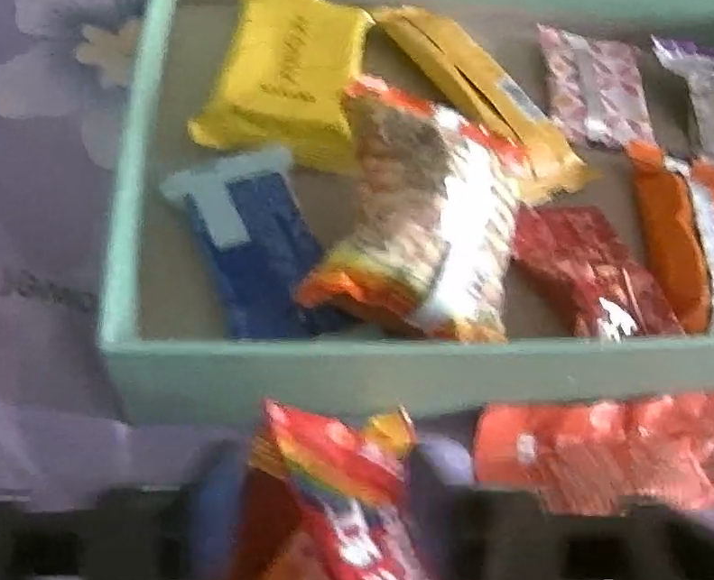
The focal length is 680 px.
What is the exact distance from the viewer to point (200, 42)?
31.3 centimetres

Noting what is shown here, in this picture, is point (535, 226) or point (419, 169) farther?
point (535, 226)

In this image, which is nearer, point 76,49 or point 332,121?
point 332,121

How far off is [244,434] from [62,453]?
0.062 meters

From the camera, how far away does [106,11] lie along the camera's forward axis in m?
0.323

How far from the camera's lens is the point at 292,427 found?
0.163 metres

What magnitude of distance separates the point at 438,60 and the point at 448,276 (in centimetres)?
14.5

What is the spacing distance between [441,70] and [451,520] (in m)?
0.252

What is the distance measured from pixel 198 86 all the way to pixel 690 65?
0.275m

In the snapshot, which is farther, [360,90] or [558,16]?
[558,16]

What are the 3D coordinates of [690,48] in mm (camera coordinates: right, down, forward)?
(207, -148, 357)

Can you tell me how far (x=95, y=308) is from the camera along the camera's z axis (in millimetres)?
232

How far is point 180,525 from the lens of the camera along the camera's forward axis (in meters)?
0.094

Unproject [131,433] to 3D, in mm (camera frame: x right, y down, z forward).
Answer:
(-75, 48, 211)

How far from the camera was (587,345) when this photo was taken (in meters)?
0.195

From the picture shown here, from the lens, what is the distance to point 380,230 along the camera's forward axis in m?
0.211

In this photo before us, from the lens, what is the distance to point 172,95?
0.289m

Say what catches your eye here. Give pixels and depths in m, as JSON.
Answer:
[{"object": "mint green box", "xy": [490, 369], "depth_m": 0.200}]
